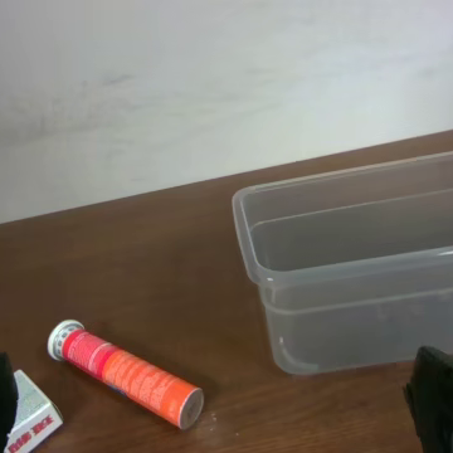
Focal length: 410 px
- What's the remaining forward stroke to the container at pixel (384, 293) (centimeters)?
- 13.5 cm.
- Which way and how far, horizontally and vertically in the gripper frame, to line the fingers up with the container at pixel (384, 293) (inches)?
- 4.0 in to the right / 2.9 in down.
